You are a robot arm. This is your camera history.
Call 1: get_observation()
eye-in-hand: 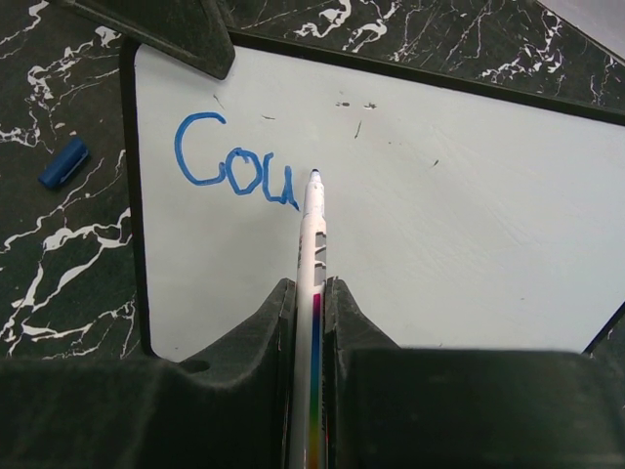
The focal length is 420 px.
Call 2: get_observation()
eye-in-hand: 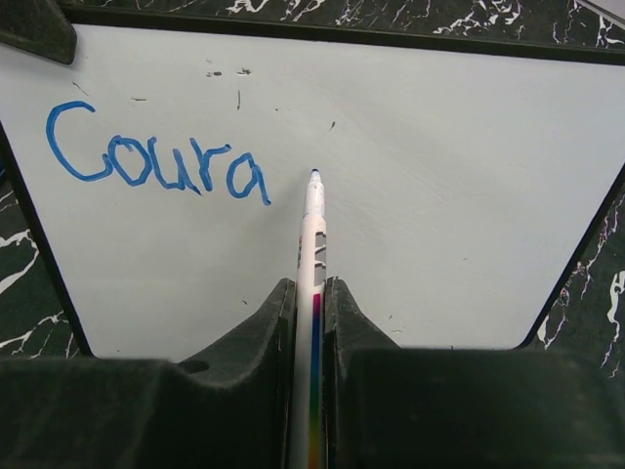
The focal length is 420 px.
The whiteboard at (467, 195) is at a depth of 21.5 cm.
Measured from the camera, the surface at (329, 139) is 19.2 cm away.
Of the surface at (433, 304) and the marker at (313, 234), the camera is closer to the marker at (313, 234).
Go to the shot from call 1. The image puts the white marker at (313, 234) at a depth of 15.4 cm.
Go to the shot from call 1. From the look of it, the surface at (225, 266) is 23.7 cm from the camera.
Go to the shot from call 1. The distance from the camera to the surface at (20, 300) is 29.6 cm.
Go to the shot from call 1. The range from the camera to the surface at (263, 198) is 21.2 cm.
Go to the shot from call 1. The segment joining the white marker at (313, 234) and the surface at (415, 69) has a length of 8.4 cm.
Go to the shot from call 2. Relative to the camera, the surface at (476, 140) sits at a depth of 19.6 cm.
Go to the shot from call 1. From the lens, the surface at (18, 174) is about 32.0 cm away.
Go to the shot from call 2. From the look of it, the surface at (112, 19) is 15.8 cm from the camera.
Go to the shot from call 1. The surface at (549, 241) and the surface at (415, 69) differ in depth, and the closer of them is the surface at (415, 69).
